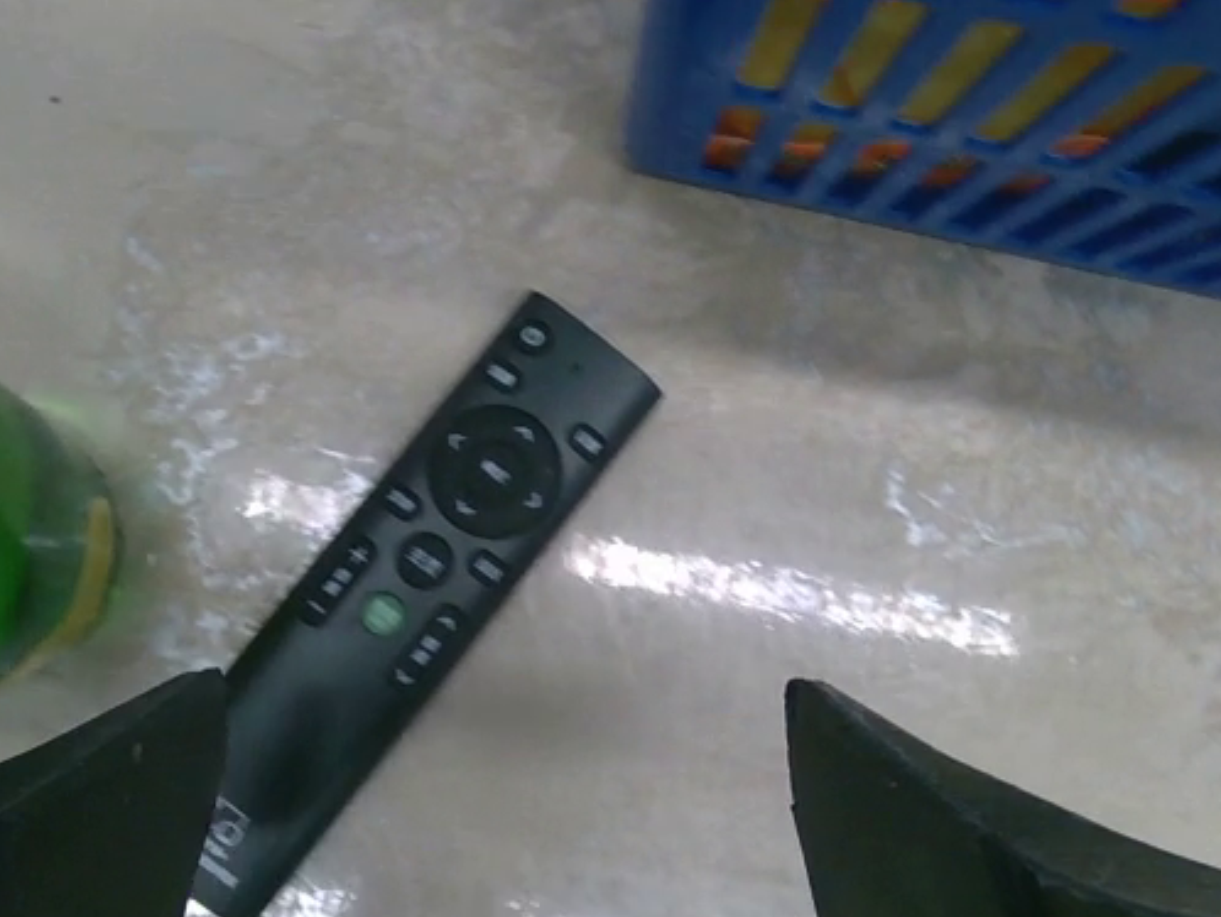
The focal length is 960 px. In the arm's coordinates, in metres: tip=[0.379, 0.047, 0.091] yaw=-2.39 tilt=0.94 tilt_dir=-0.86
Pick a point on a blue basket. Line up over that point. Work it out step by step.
Blue basket: at (1104, 109)
Going straight down, the gripper lands at: (492, 681)
Gap right in the image ≈ 0.101 m
Gap up in the image ≈ 0.101 m
Image right, in the arm's axes = (cos(yaw), sin(yaw)) = (cos(-2.39), sin(-2.39)) = (-0.731, -0.683)
Image up, in the arm's axes = (-sin(yaw), cos(yaw)) = (0.683, -0.731)
Move = gap right × image right + gap up × image up = 0.101 × (-0.731, -0.683) + 0.101 × (0.683, -0.731) = (-0.005, -0.143) m
Target = tip + move = (0.379, 0.047) + (-0.005, -0.143) = (0.374, -0.096) m
Length of the move = √((-0.005)² + (-0.143)²) = 0.143 m
Lined up before moving (within 0.02 m)? 0.143 ≥ 0.02, so no
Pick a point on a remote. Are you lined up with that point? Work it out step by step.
Remote: at (395, 599)
Going straight down, the gripper lands at: (492, 681)
Gap right in the image ≈ -0.021 m
Gap up in the image ≈ 0.018 m
Image right, in the arm's axes = (cos(yaw), sin(yaw)) = (cos(-2.39), sin(-2.39)) = (-0.731, -0.683)
Image up, in the arm's axes = (-sin(yaw), cos(yaw)) = (0.683, -0.731)
Move = gap right × image right + gap up × image up = -0.021 × (-0.731, -0.683) + 0.018 × (0.683, -0.731) = (0.028, 0.001) m
Target = tip + move = (0.379, 0.047) + (0.028, 0.001) = (0.407, 0.048) m
Length of the move = √(0.028² + 0.001²) = 0.028 m
Lined up (within 0.02 m)? 0.028 ≥ 0.02, so no
